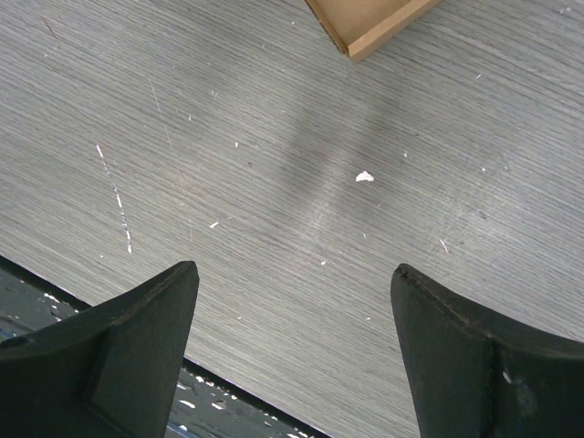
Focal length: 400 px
depth order point column 227, row 108 vs point column 402, row 321 - farther: point column 227, row 108
camera depth of point column 5, row 81: 277 mm
point column 564, row 203 distance from point column 318, row 116: 150 mm
point column 564, row 203 compared to point column 94, row 344, nearer: point column 94, row 344
distance from camera to point column 286, row 41: 229 mm
depth reading for point column 318, row 116: 237 mm
